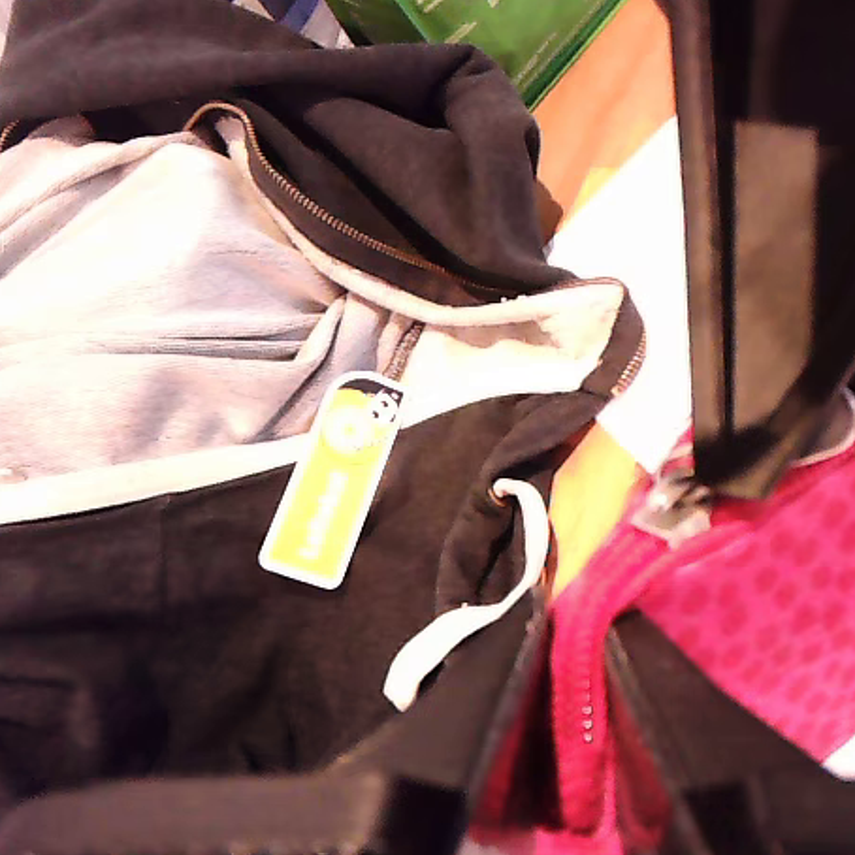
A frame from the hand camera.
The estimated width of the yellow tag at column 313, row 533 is 3.6 cm.
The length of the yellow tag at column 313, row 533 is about 10.1 cm.
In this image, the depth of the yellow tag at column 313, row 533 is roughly 37.3 cm.
